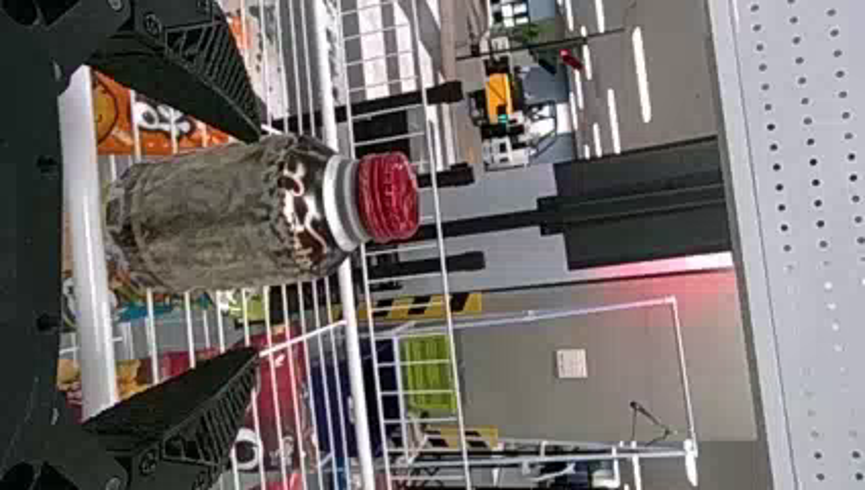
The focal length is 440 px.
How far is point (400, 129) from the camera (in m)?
2.084
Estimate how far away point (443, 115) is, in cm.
590.8
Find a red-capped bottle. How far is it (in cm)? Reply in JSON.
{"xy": [239, 215], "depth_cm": 17.1}
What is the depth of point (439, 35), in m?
6.244
